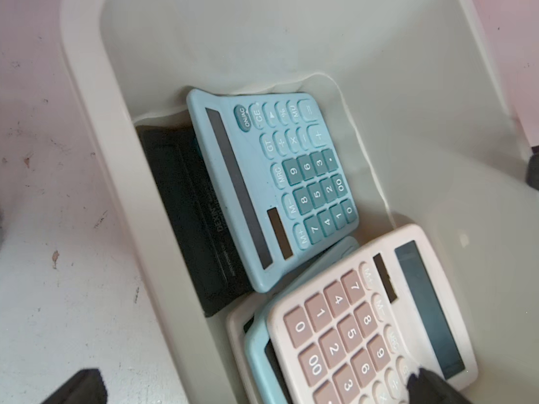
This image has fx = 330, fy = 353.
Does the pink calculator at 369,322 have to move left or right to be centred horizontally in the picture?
Left
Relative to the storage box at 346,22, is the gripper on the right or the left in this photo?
Left
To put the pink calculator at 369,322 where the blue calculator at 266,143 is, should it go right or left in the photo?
Left
